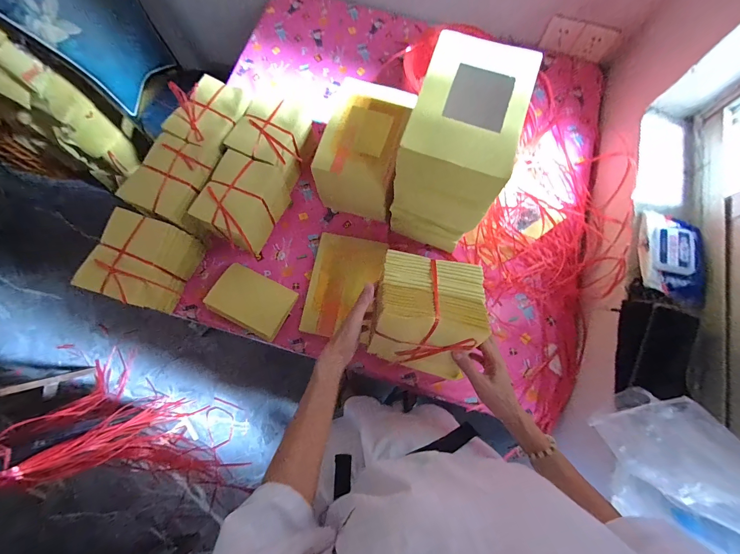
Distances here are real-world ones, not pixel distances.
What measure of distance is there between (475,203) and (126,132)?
149.9 centimetres

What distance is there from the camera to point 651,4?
737 millimetres

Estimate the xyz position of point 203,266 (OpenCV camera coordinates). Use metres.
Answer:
(-0.371, -0.023, 0.695)

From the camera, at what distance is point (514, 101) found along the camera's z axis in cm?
47.1

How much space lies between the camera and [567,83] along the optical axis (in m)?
0.848

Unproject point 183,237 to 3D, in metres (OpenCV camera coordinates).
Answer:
(-0.380, -0.081, 0.637)

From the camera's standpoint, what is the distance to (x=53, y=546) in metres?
1.112

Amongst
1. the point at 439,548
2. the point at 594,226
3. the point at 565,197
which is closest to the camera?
the point at 439,548

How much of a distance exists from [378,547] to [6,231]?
2051 mm

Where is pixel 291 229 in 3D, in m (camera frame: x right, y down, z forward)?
(-0.185, -0.112, 0.736)

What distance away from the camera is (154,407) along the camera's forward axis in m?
1.275

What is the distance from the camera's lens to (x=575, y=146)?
31.40 inches

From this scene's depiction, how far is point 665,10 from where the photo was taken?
27.38 inches

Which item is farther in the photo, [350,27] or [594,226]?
[350,27]

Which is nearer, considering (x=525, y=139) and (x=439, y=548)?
(x=439, y=548)

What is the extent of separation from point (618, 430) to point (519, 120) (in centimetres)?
44.4

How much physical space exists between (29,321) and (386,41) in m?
1.842

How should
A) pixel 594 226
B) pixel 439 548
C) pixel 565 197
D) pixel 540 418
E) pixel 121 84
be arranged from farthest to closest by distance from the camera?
pixel 121 84 → pixel 565 197 → pixel 594 226 → pixel 540 418 → pixel 439 548

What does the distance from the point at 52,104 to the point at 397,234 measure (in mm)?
1207

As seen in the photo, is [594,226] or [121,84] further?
[121,84]

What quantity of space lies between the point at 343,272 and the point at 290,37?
2.336ft

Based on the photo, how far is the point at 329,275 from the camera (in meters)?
0.693

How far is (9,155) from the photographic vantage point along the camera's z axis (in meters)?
1.315
